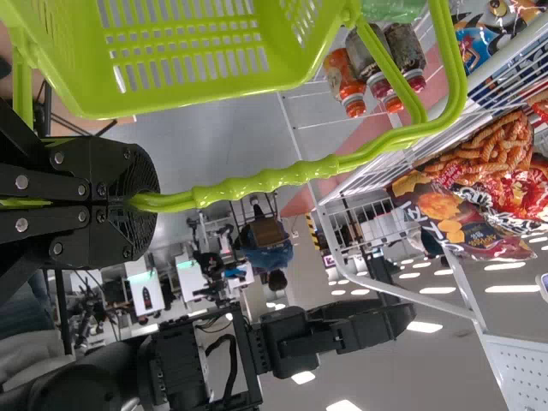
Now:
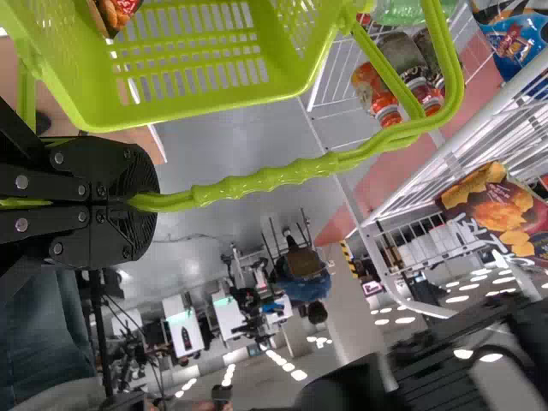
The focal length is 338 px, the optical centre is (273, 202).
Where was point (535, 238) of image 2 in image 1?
[466, 227]
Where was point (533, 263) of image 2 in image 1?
[462, 249]
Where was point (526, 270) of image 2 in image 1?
[457, 255]
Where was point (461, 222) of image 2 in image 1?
[406, 209]
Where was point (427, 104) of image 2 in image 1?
[388, 97]
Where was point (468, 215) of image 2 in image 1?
[414, 203]
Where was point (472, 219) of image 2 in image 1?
[416, 207]
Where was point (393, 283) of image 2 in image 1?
[345, 258]
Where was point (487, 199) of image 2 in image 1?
[430, 190]
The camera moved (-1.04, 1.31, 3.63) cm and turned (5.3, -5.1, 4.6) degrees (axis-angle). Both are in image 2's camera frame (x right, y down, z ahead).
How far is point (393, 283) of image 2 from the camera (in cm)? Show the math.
Match in image 1: (345, 258)
Lens distortion: small
Without the rotation = (345, 258) rotated by (-5.3, 5.1, -4.6) degrees = (385, 285)
Disparity in x = 385 - 393 = -8 px, too small to triangulate
Depth by eye ≈ 61.3 cm
